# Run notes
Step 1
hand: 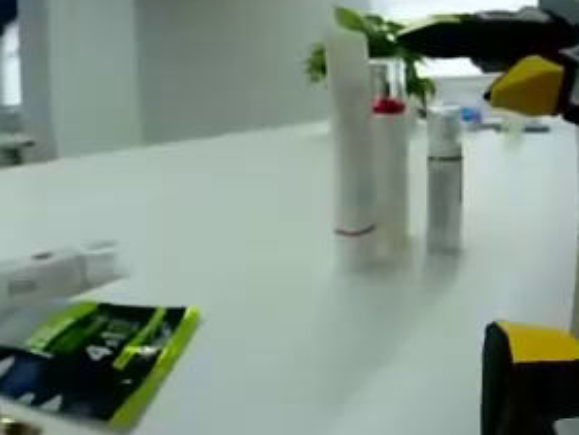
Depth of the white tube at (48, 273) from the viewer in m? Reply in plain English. Looking through the camera, the white tube at (48, 273) is about 0.292 metres away.
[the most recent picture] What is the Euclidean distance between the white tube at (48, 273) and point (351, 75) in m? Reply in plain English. The actual distance between the white tube at (48, 273) and point (351, 75) is close to 0.271 metres.
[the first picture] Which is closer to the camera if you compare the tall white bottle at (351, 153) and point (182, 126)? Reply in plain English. In the depth comparison of the tall white bottle at (351, 153) and point (182, 126), the closer one is the tall white bottle at (351, 153).
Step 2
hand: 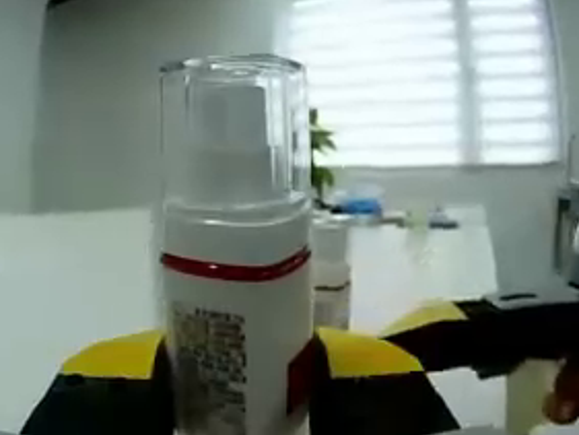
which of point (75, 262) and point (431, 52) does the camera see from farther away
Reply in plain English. Between point (75, 262) and point (431, 52), the more distant from the lens is point (431, 52).
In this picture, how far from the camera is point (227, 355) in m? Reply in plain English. The estimated depth of point (227, 355) from the camera is 0.084 metres.
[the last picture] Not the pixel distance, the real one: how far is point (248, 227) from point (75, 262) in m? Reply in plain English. The actual distance between point (248, 227) and point (75, 262) is close to 0.625 metres.
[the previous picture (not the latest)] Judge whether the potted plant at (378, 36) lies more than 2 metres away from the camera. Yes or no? No
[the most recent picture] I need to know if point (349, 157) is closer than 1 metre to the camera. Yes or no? No
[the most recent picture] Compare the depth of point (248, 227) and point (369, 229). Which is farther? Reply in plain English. Of the pair point (248, 227) and point (369, 229), the one farther out is point (369, 229).
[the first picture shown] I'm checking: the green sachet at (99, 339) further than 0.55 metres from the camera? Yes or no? No
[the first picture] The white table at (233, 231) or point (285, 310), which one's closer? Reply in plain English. Of point (285, 310) and the white table at (233, 231), the shallower in depth is point (285, 310).
